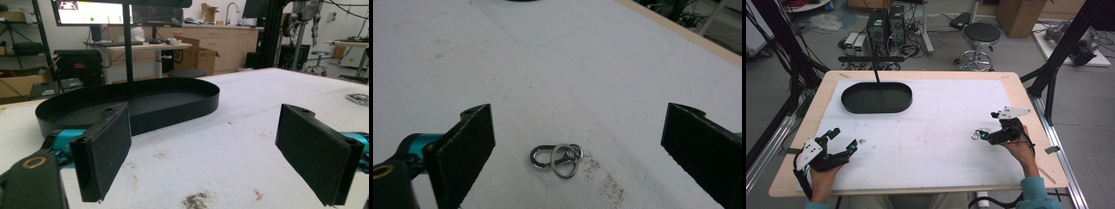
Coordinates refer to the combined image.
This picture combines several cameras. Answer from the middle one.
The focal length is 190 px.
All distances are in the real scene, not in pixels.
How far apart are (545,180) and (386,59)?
0.24 metres

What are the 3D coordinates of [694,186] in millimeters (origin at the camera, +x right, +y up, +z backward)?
(125, -74, -170)

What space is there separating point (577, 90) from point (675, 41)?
21.3cm

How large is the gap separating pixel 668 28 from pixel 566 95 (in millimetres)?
292

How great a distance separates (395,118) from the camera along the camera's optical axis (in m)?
0.18

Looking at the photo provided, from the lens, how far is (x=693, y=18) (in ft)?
5.36

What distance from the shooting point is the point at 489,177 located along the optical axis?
158 mm

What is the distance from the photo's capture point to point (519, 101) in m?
0.21

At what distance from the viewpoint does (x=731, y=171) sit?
2.42 inches

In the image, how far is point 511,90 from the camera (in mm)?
215

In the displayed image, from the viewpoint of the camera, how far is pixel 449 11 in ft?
0.99

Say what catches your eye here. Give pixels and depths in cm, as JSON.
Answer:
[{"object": "white foam mat", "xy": [555, 65], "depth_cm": 24.8}]

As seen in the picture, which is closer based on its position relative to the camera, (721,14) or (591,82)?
(591,82)

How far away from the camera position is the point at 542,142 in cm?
18.2

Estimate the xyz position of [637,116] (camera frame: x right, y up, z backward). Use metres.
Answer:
(0.089, -0.014, -0.212)

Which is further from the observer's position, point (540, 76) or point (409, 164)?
point (540, 76)

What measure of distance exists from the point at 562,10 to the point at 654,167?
0.29 meters

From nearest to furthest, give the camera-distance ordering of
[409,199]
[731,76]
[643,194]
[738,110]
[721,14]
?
[409,199], [643,194], [738,110], [731,76], [721,14]
